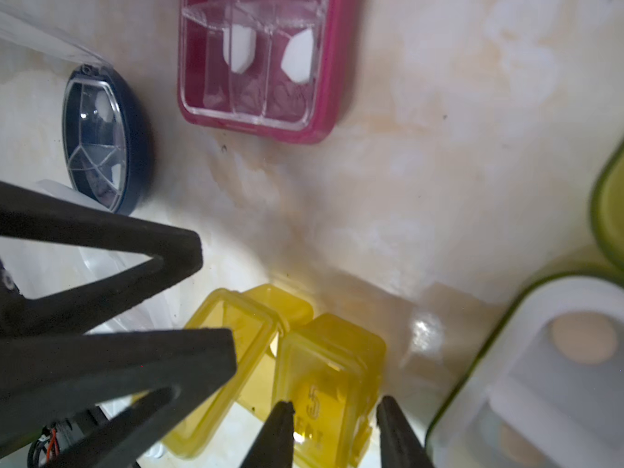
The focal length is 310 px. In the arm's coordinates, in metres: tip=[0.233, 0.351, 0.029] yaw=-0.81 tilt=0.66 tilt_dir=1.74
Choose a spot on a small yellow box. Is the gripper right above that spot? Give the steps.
Small yellow box: at (329, 367)
Going straight down, the gripper lands at: (339, 422)
Error right in the picture ≈ -0.001 m
Error up in the picture ≈ 0.018 m
Picture right, in the arm's axes = (cos(yaw), sin(yaw)) = (cos(-0.81), sin(-0.81)) = (0.689, -0.724)
Picture up, in the arm's axes = (-sin(yaw), cos(yaw)) = (0.724, 0.689)
Move = error right × picture right + error up × picture up = -0.001 × (0.689, -0.724) + 0.018 × (0.724, 0.689) = (0.012, 0.013) m
New position = tip + move = (0.233, 0.351) + (0.012, 0.013) = (0.245, 0.364) m
Distance to move = √(0.012² + 0.013²) = 0.018 m
Lined up (within 0.02 m)? 0.018 < 0.02, so yes
